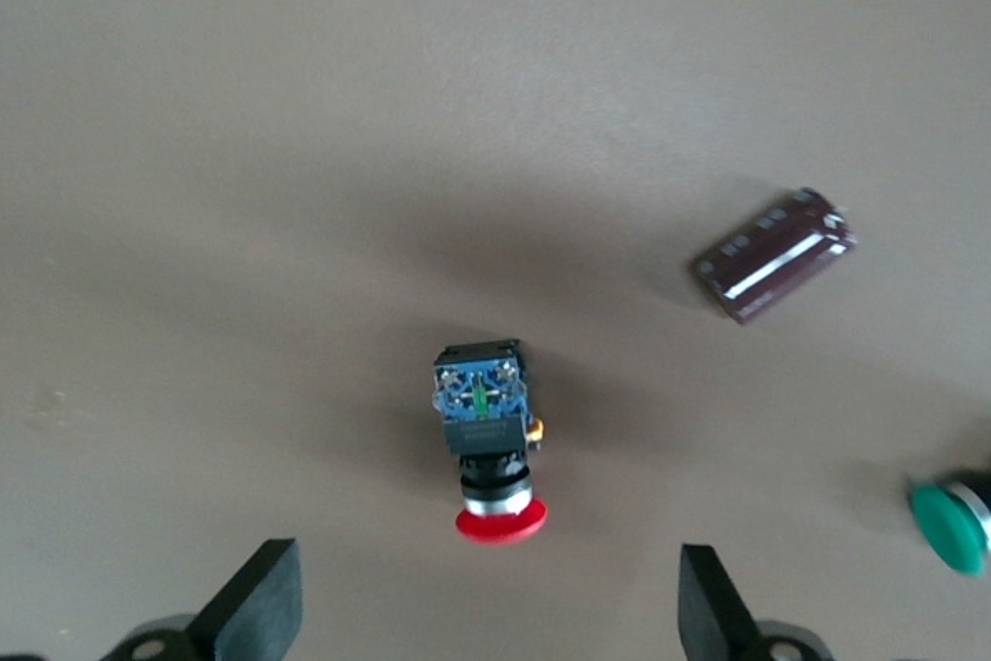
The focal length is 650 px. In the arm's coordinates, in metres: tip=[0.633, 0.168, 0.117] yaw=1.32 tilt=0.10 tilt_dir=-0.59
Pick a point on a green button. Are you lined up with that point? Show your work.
Green button: at (983, 513)
Where the gripper would land: (516, 426)
Error right in the image ≈ 0.189 m
Error up in the image ≈ -0.040 m
Image right, in the arm's axes = (cos(yaw), sin(yaw)) = (cos(1.32), sin(1.32)) = (0.248, 0.969)
Image up, in the arm's axes = (-sin(yaw), cos(yaw)) = (-0.969, 0.248)
Move = error right × image right + error up × image up = 0.189 × (0.248, 0.969) + (-0.040) × (-0.969, 0.248) = (0.086, 0.173) m
Goal = tip + move = (0.633, 0.168) + (0.086, 0.173) = (0.719, 0.341) m
Length of the move = √(0.086² + 0.173²) = 0.193 m
Lined up (within 0.02 m)? 0.193 ≥ 0.02, so no
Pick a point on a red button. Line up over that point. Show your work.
Red button: at (489, 438)
Where the gripper would land: (516, 426)
Error right in the image ≈ -0.010 m
Error up in the image ≈ -0.006 m
Image right, in the arm's axes = (cos(yaw), sin(yaw)) = (cos(1.32), sin(1.32)) = (0.248, 0.969)
Image up, in the arm's axes = (-sin(yaw), cos(yaw)) = (-0.969, 0.248)
Move = error right × image right + error up × image up = -0.010 × (0.248, 0.969) + (-0.006) × (-0.969, 0.248) = (0.003, -0.011) m
Goal = tip + move = (0.633, 0.168) + (0.003, -0.011) = (0.636, 0.157) m
Length of the move = √(0.003² + (-0.011)²) = 0.011 m
Lined up to begin with (within 0.02 m)? 0.011 < 0.02, so yes
